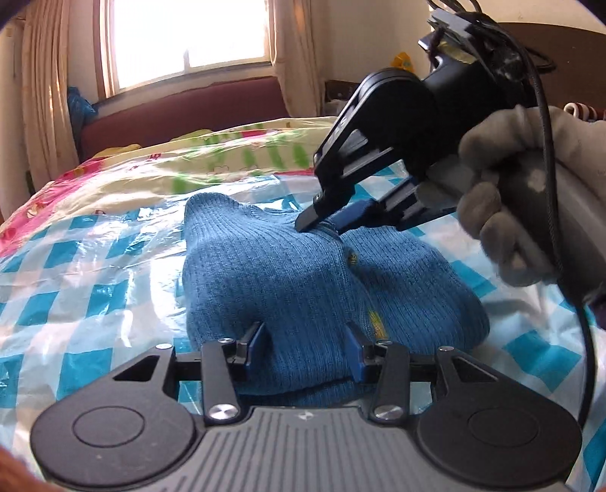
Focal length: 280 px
Operator: Estimate the true distance between pixel (176, 207) and pixel (198, 103).
Robot: approx. 1.723 meters
Operator: Estimate the true distance between pixel (158, 200) and pixel (430, 104).
Robot: approx. 0.464 meters
Operator: Estimate the true distance between pixel (271, 56) and pixel (533, 274).
Robot: approx. 2.209 meters
